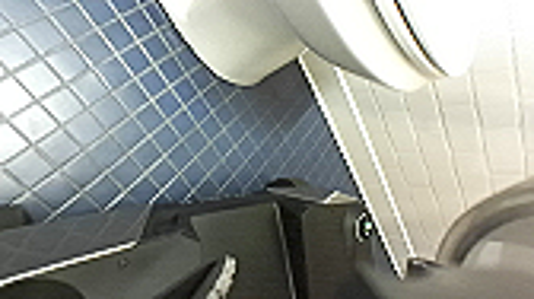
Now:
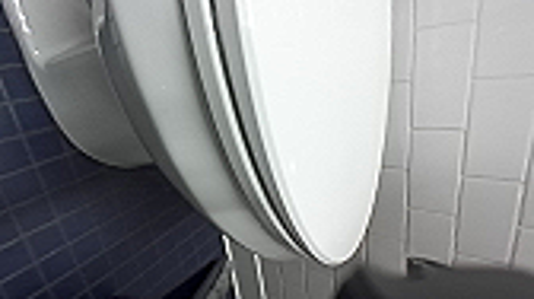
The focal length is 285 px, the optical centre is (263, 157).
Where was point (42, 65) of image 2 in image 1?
[185, 16]
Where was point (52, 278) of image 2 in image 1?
[234, 169]
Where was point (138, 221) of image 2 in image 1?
[270, 125]
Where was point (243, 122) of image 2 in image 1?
out of view
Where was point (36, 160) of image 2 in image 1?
[200, 90]
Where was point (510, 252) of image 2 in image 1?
out of view
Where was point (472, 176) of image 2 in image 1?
out of view
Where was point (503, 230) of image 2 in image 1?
out of view
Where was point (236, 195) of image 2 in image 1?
[377, 26]
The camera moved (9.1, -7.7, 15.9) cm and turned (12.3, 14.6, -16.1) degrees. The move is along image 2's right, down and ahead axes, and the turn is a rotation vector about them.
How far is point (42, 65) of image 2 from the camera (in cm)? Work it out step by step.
Match in image 1: (185, 16)
Lens distortion: small
Without the rotation = (185, 16) rotated by (-12.3, -14.6, 16.1) degrees = (147, 51)
Disparity in x = 147 - 42 = 105 px
Pixels from centre = 147 - 263 = -116 px
Depth = (focal length * move right - pixels from centre * move ahead) / disparity = (285 * 9.1 - (-116) * 15.9) / 105 = (2593.5 - (-1844.4)) / 105 = 4437.9 / 105 = 42.3 cm
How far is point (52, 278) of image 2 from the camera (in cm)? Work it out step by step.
Match in image 1: (234, 169)
Lens distortion: small
Without the rotation = (234, 169) rotated by (-12.3, -14.6, 16.1) degrees = (144, 214)
Disparity in x = 144 - 52 = 92 px
Pixels from centre = 144 - 263 = -119 px
Depth = (focal length * move right - pixels from centre * move ahead) / disparity = (285 * 9.1 - (-119) * 15.9) / 92 = (2593.5 - (-1892.1)) / 92 = 4485.6 / 92 = 48.8 cm
